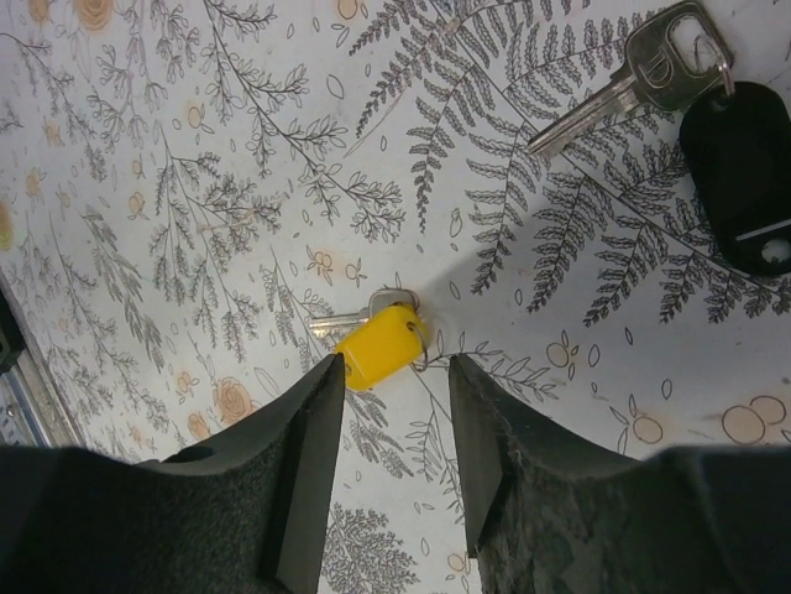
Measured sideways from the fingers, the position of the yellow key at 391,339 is 0.1 inches to the left.
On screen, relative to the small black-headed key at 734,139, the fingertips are lower.
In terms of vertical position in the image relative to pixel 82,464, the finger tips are further up.
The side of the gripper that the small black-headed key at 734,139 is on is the right.
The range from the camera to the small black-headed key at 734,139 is 4.6 inches.
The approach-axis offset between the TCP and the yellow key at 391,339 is 0.9 inches.
